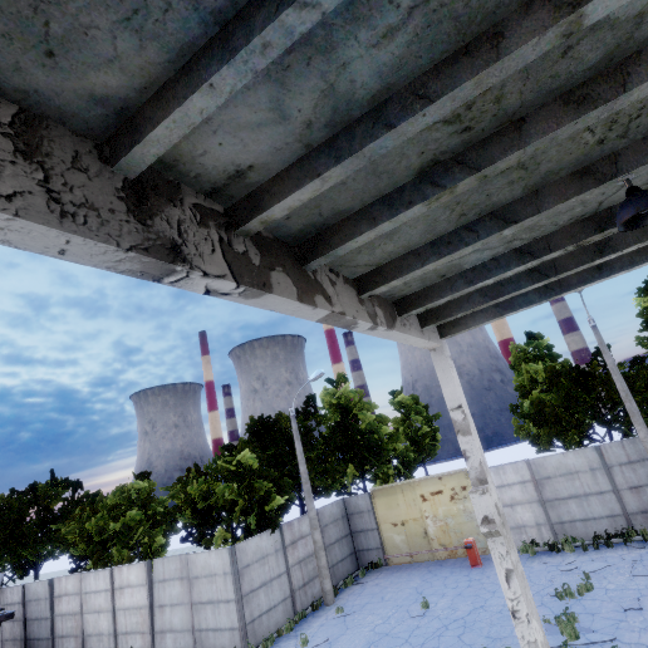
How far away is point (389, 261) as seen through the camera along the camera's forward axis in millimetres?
5333

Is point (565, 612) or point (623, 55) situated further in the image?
point (565, 612)

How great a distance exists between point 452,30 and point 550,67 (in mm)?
966

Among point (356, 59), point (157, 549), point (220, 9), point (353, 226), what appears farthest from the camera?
point (157, 549)

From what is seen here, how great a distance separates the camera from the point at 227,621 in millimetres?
16286

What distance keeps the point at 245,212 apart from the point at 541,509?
66.0 feet

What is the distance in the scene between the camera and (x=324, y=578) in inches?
734

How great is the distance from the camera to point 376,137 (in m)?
3.00

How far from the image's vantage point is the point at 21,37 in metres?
2.20

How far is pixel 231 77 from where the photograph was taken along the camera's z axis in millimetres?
2377

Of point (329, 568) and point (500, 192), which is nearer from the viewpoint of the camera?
point (500, 192)

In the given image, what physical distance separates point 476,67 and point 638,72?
1440 mm

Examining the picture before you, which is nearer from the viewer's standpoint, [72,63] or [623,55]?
[72,63]

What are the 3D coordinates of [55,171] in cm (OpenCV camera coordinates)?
(-160, -92, 253)

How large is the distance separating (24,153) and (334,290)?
3230 millimetres

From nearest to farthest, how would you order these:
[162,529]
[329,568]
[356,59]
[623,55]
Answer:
[356,59] → [623,55] → [329,568] → [162,529]

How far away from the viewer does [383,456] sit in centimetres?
2639

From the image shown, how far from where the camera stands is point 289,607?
58.8ft

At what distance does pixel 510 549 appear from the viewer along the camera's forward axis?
6909mm

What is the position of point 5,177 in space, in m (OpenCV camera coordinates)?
(-1.70, -0.79, 2.27)

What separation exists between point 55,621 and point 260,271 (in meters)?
28.4

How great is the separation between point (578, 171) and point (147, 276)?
14.5ft

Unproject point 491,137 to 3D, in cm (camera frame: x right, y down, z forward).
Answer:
(152, -169, 349)
